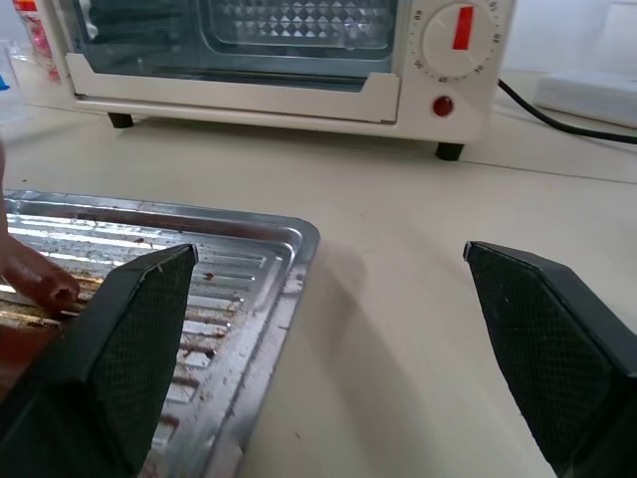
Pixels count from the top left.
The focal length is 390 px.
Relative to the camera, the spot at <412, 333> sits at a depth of 15.0 cm.
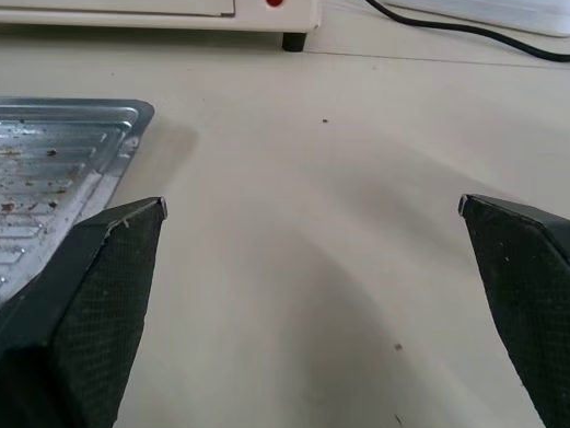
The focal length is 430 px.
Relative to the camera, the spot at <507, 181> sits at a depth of 19.9 cm.
